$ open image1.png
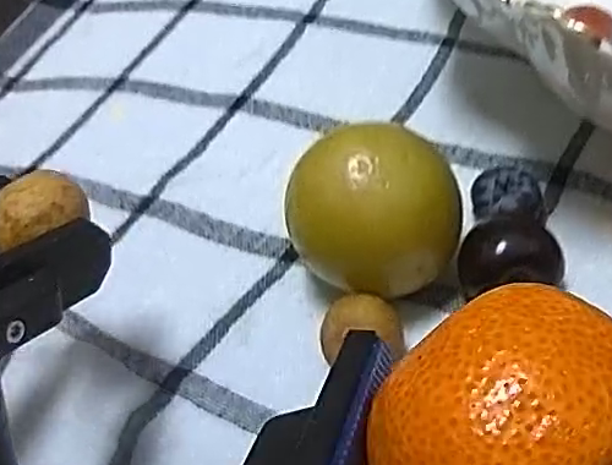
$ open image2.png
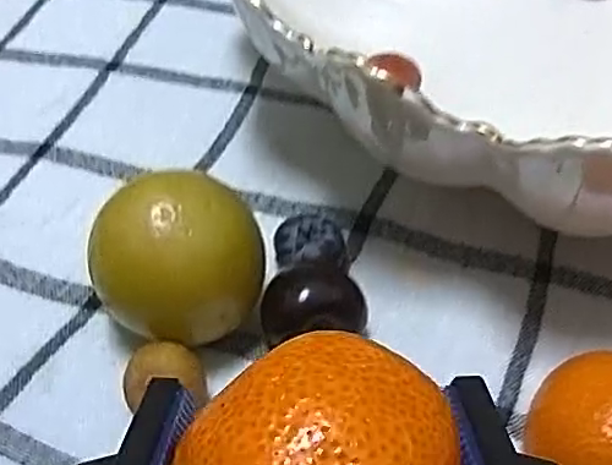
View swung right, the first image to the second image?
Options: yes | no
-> yes
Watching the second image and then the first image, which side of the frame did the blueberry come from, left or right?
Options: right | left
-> left
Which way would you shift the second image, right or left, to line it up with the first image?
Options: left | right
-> right
